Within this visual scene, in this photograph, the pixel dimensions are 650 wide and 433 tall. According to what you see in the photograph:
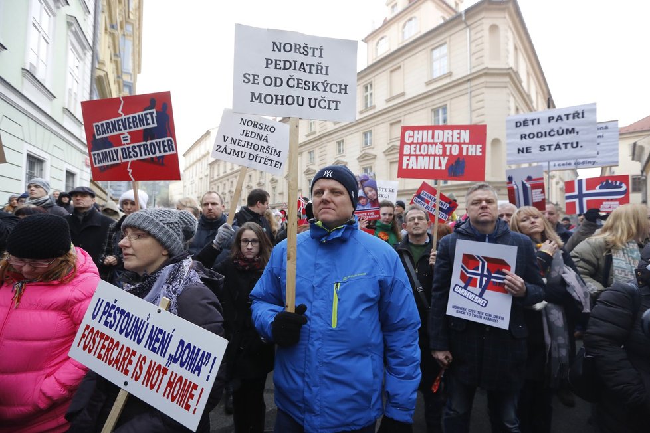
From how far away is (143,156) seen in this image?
3623 millimetres

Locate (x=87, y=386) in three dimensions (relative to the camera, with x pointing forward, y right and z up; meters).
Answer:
(1.64, -1.08, -0.77)

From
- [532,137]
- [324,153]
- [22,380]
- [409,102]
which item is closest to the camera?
[22,380]

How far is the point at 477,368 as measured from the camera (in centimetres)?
254

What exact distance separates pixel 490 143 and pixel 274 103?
20.5 meters

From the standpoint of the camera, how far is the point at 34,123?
27.7 ft

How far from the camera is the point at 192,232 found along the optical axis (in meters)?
2.02

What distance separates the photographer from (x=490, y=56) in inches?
837

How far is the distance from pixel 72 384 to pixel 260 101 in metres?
1.87

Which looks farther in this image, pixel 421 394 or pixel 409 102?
pixel 409 102

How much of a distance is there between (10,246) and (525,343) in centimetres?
317

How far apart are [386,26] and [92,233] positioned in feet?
100

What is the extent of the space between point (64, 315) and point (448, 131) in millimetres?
4290

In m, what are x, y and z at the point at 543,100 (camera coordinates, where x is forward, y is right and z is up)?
(36.69, 22.13, 11.76)

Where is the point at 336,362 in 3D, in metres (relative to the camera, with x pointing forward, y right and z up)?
(1.76, 0.06, -0.71)

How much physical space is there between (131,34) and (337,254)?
3827 centimetres

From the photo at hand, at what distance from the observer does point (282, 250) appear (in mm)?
2084

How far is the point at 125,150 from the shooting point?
3645 mm

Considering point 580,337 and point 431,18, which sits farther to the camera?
point 431,18

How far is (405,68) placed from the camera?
25.9m

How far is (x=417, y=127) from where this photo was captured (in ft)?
15.2

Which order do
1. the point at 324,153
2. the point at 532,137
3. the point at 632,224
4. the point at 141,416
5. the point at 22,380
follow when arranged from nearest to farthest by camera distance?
the point at 141,416
the point at 22,380
the point at 632,224
the point at 532,137
the point at 324,153
